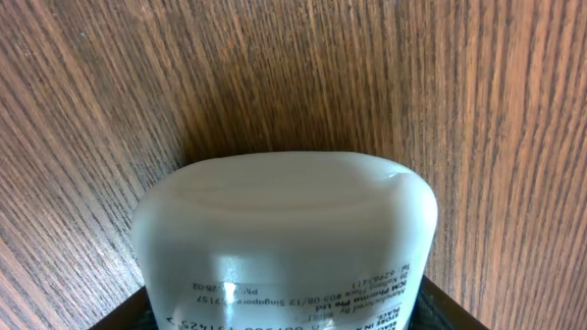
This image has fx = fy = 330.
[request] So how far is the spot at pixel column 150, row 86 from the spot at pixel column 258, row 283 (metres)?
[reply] roughly 0.047 metres
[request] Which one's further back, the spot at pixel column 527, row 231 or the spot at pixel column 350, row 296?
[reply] the spot at pixel column 527, row 231
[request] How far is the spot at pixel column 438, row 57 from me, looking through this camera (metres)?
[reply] roughly 0.073 metres
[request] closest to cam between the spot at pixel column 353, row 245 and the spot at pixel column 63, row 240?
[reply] the spot at pixel column 353, row 245
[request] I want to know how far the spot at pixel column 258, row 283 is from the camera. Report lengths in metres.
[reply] roughly 0.061 metres
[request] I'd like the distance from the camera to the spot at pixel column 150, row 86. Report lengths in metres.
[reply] roughly 0.070 metres
